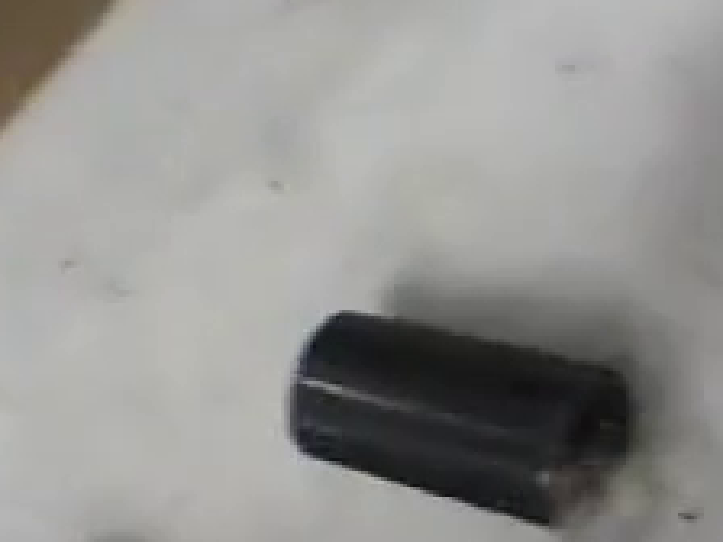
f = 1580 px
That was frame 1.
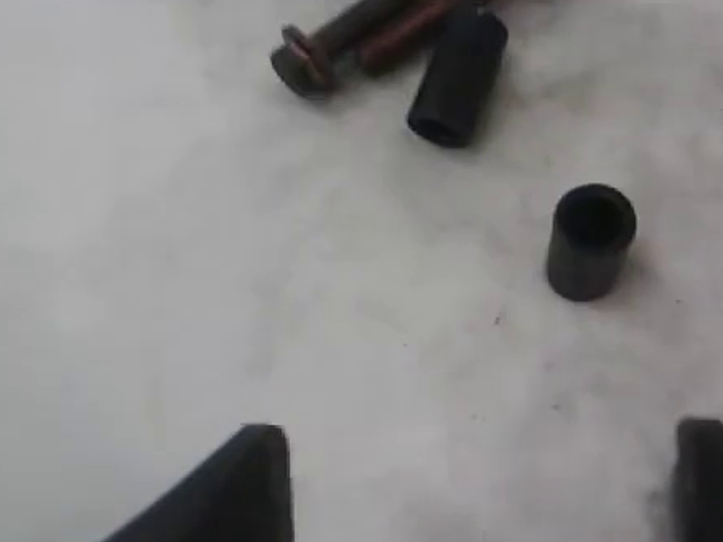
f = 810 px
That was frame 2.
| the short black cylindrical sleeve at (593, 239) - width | 0.02 meters. |
